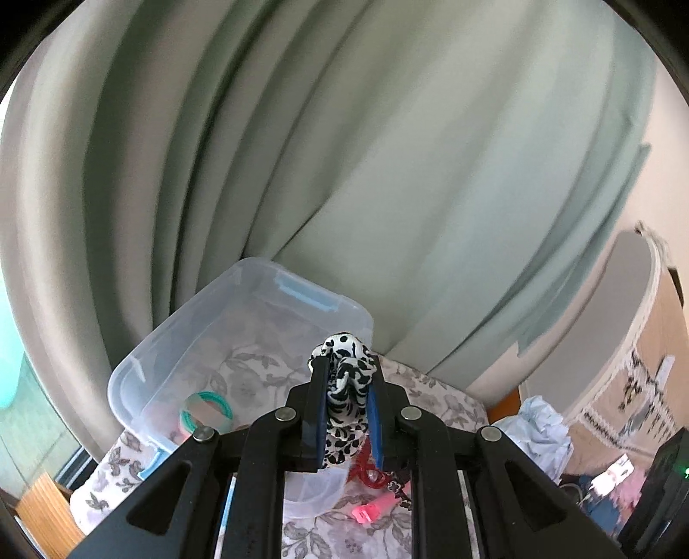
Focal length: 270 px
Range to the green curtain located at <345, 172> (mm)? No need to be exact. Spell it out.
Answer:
Three hundred ninety-three millimetres
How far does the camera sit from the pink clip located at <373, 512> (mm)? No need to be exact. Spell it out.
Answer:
Two hundred fifty-seven millimetres
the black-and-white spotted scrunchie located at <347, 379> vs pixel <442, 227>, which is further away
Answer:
Pixel <442, 227>
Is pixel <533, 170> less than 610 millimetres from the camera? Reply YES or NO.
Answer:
YES
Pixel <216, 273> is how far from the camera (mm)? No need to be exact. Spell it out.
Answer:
Four hundred five millimetres
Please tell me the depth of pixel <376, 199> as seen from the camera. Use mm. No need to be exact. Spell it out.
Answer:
Three hundred eighty-eight millimetres
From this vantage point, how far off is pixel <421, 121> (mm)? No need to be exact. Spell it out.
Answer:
Three hundred eight millimetres
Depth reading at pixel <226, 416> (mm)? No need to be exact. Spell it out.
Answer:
Two hundred seventy-three millimetres
